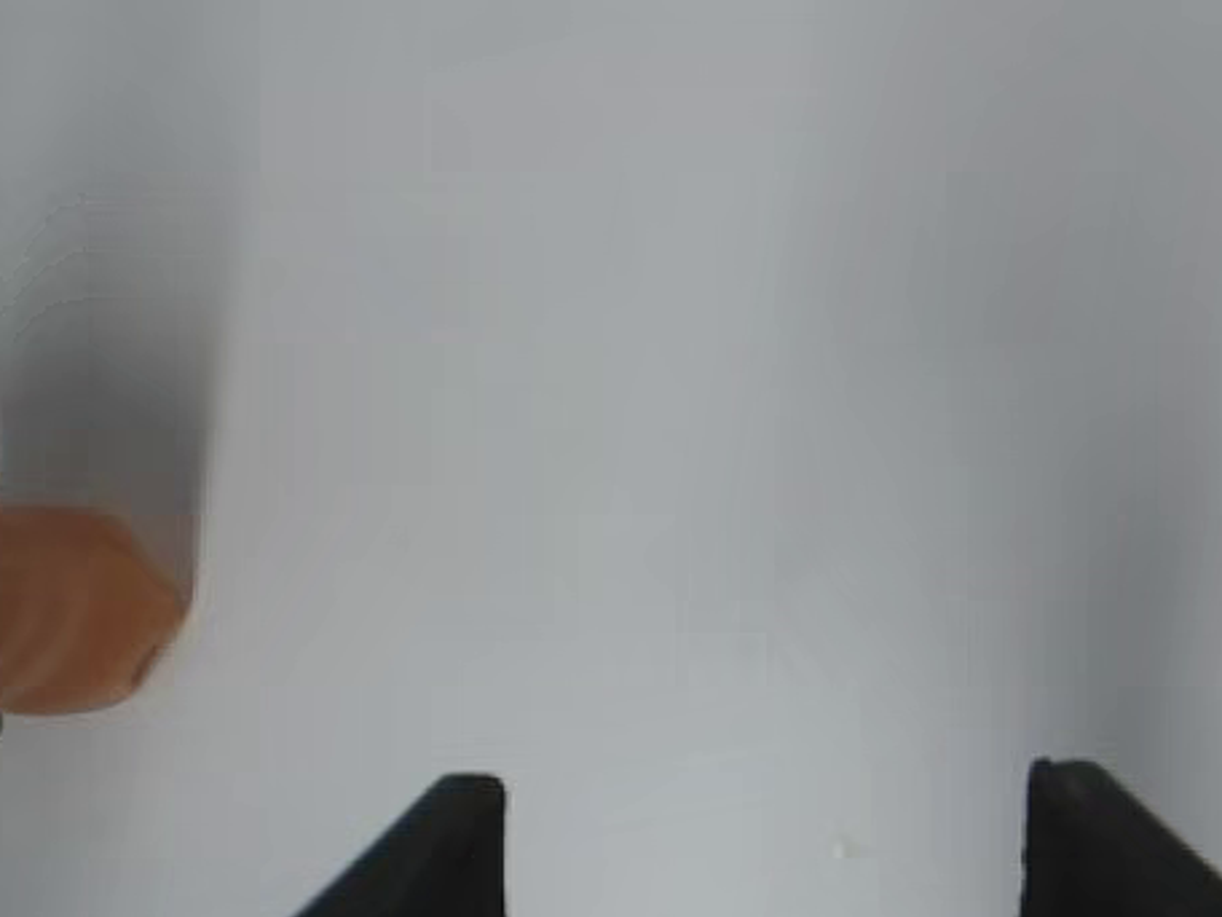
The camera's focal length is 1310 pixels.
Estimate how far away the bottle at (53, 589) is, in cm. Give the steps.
Actual size ≈ 5.9 cm
Opposite edges: (53, 508), (53, 714)
Size in pixels = 714 - 508 = 206 px
Distance = focal length × actual size / size in pixels = 1310 × 5.9 / 206 = 37.5 cm
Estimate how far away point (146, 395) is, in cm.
40.3
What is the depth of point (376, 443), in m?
0.399
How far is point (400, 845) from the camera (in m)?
0.102
